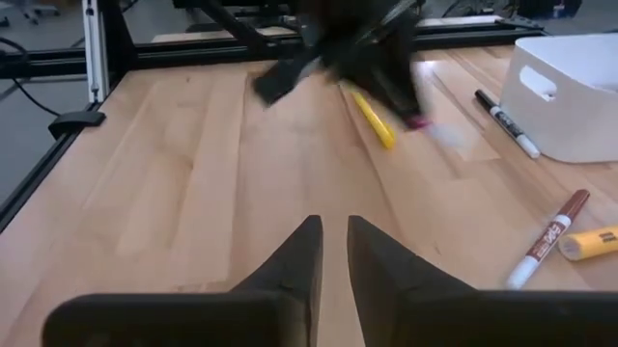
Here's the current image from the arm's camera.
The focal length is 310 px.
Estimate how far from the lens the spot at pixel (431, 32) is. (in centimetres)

I'd say 58.7 cm.

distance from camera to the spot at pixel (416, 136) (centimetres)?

I'd say 35.7 cm.

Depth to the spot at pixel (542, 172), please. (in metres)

It's about 0.306 m away.

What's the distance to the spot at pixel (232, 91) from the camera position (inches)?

About 17.9 in from the camera.

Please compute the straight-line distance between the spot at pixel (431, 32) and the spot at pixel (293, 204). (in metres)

Roughly 0.492 m.

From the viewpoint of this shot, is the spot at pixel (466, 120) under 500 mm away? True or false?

true

